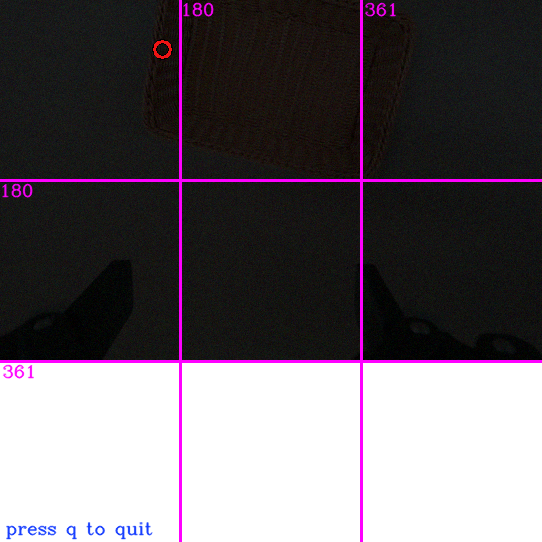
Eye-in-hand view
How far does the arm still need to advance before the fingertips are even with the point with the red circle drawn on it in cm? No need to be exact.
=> 38
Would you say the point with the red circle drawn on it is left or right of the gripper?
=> left
